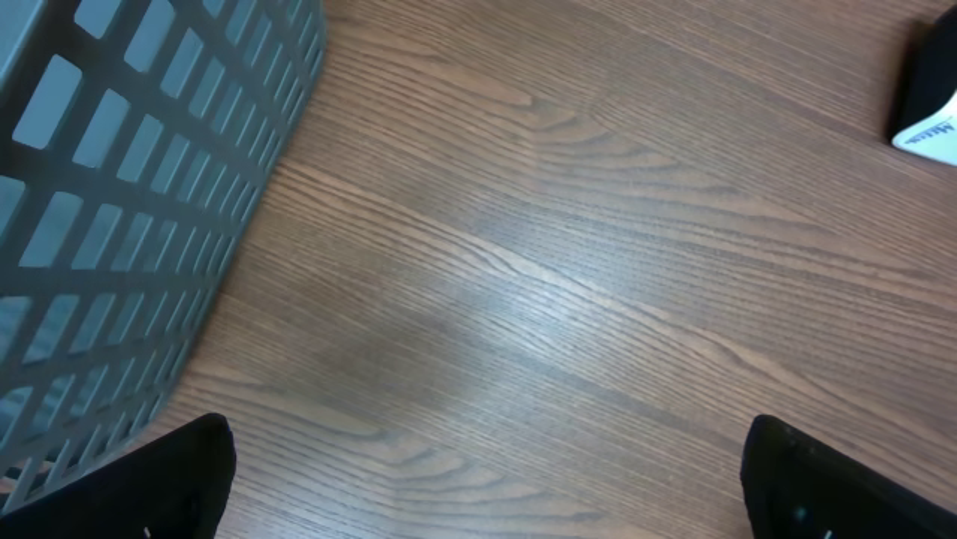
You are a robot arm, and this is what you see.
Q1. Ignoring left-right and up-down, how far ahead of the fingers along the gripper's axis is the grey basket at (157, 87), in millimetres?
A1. 118 mm or so.

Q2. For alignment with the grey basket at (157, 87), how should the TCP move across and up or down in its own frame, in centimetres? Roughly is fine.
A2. It's 12 cm to the left and 5 cm up.

